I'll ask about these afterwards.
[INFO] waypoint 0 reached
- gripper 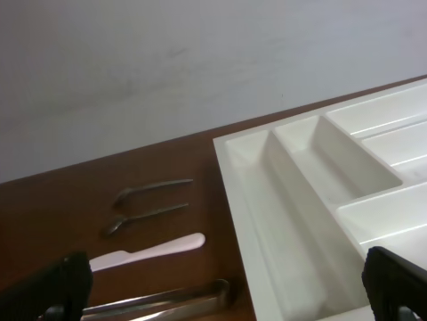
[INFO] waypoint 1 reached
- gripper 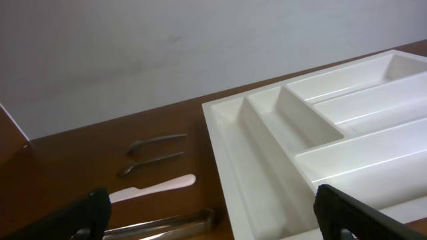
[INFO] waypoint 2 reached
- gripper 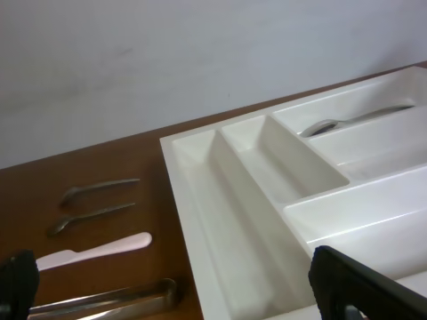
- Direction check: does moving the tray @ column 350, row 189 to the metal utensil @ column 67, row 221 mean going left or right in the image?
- Left
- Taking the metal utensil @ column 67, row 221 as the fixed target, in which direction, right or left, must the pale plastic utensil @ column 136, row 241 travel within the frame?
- Left
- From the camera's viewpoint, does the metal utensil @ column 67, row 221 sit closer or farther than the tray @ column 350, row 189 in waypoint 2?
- Farther
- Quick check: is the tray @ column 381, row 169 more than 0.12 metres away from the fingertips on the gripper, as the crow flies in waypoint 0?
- Yes
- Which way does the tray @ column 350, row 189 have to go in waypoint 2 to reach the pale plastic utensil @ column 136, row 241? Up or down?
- Down
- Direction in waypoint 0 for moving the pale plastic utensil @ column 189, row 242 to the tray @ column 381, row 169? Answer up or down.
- Up
